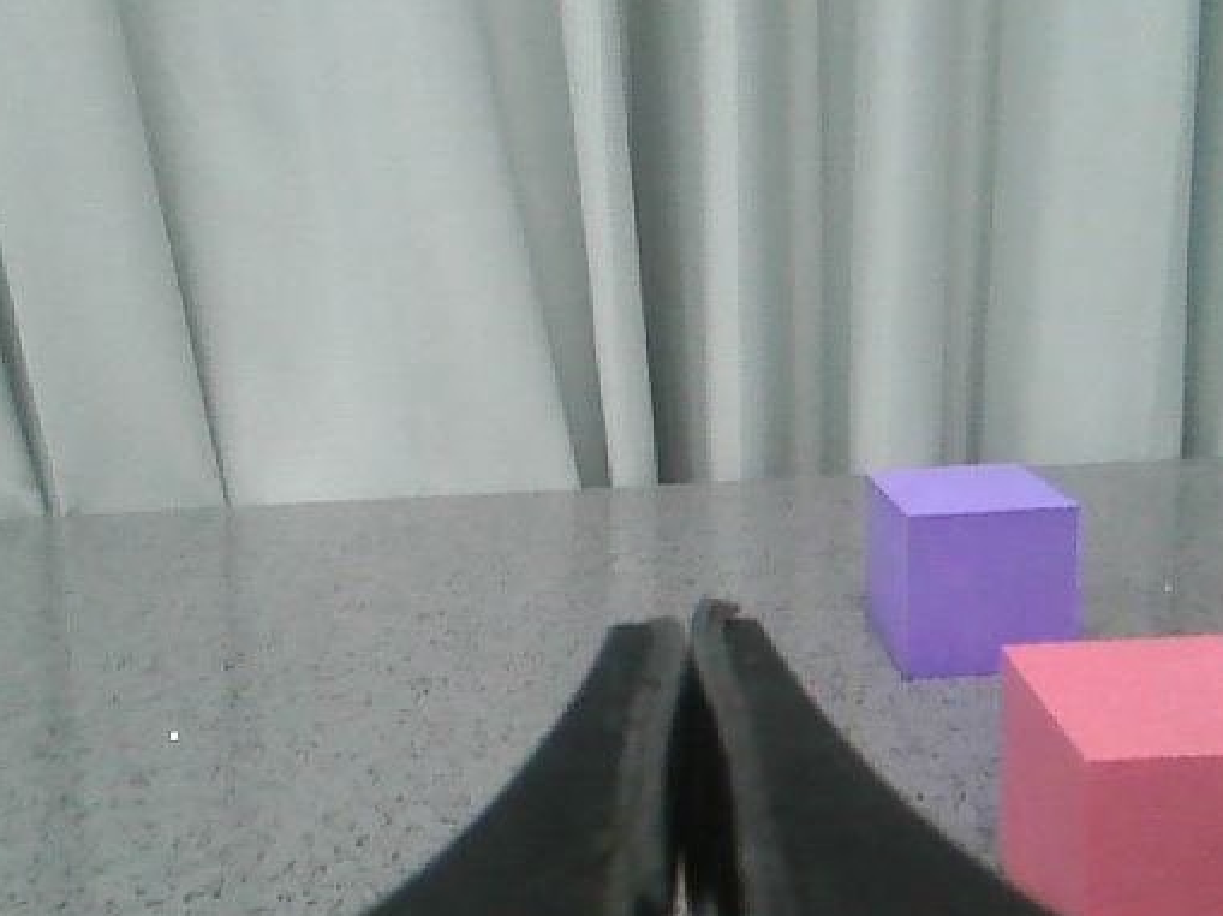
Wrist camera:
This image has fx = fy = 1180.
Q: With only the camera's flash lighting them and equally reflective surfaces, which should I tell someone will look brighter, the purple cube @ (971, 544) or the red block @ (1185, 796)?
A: the red block
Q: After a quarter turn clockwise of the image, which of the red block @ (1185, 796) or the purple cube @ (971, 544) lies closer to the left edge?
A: the red block
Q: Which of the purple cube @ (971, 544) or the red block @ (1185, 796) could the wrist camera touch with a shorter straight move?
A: the red block
